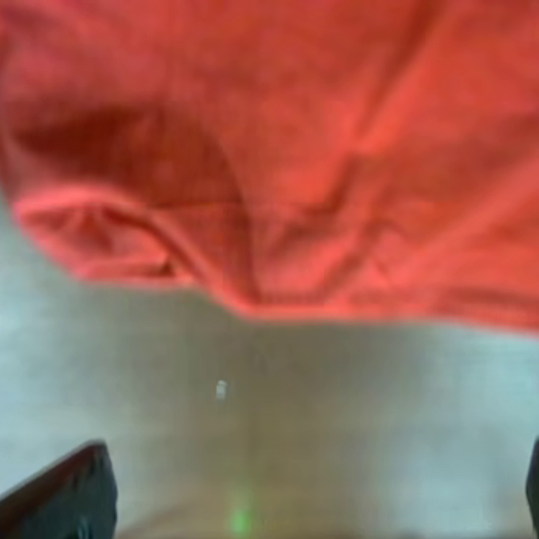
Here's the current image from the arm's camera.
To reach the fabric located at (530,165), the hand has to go right.
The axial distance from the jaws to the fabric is 14 cm.
